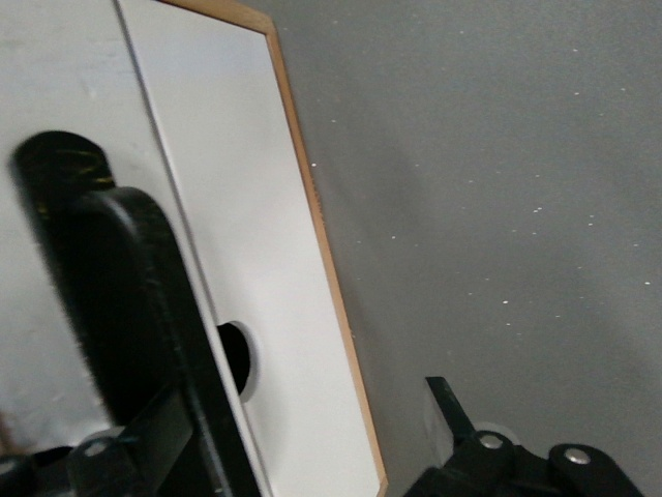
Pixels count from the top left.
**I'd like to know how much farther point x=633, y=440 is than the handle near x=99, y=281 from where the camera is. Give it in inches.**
4.0 inches

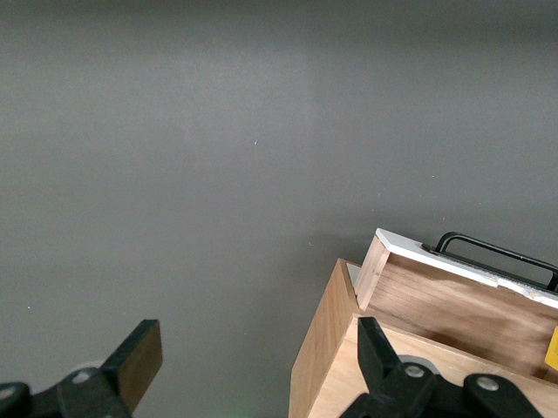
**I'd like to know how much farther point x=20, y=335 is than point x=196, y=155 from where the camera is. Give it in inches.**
4.6 inches

